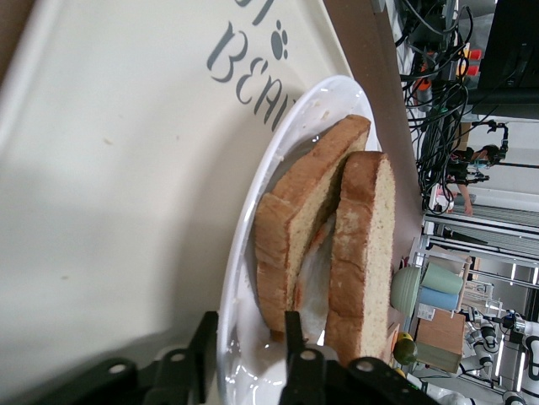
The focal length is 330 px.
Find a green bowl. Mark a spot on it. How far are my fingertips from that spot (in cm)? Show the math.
Where the fingertips would meet: at (251, 329), depth: about 16.4 cm
Green bowl: at (405, 283), depth: about 73.8 cm
Forward = object depth - fingertip depth = 73.8 - 16.4 = 57.4 cm
Right of the fingertips: about 31.3 cm
Down from the fingertips: about 11.2 cm
Total distance = sqrt(forward^2 + right^2 + down^2) = sqrt(57.4^2 + 31.3^2 + 11.2^2) = 66.3 cm
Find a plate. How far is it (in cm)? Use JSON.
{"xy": [251, 367], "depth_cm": 16.8}
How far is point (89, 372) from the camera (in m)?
0.106
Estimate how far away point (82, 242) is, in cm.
10.4
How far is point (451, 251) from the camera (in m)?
1.059
